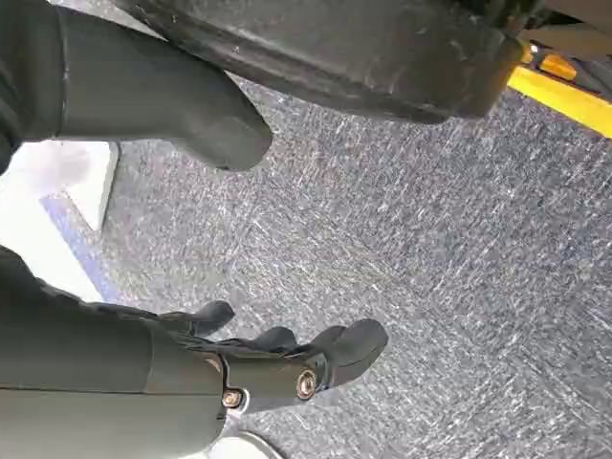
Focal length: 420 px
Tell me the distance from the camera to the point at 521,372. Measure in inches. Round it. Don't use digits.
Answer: Twenty-five inches
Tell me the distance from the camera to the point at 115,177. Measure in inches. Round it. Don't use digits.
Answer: Forty-nine inches
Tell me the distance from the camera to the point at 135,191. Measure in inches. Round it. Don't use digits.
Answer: Forty-six inches
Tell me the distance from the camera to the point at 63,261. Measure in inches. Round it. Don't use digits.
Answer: Sixty inches
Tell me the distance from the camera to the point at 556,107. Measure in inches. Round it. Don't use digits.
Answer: Twenty-three inches
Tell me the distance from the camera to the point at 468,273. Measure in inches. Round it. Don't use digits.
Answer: Twenty-six inches
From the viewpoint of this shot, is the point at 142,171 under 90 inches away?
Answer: Yes
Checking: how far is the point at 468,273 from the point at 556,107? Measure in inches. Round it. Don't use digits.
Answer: Ten inches
